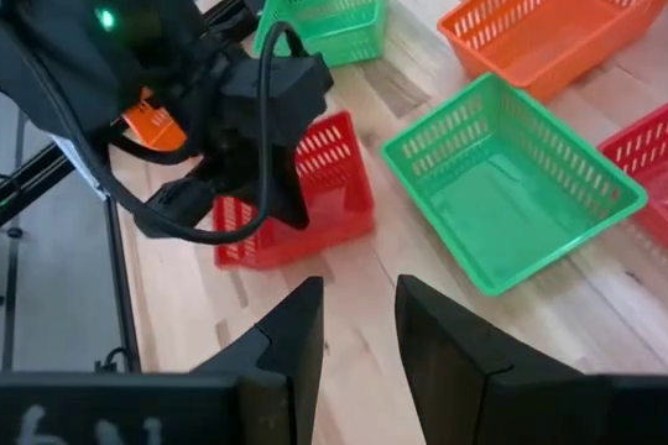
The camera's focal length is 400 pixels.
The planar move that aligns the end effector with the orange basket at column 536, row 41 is 20.0 cm right and 8.7 cm up.
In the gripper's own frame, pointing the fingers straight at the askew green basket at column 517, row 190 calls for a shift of 15.8 cm right and 3.7 cm down.
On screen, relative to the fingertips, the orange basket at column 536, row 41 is higher.
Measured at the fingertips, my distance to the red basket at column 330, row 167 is 30.1 cm.
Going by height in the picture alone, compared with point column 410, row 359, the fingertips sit higher.
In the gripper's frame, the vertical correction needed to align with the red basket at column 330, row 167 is 3.2 cm down.
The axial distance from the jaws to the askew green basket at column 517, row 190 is 23.3 cm.
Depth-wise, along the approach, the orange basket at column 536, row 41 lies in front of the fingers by 33.0 cm.
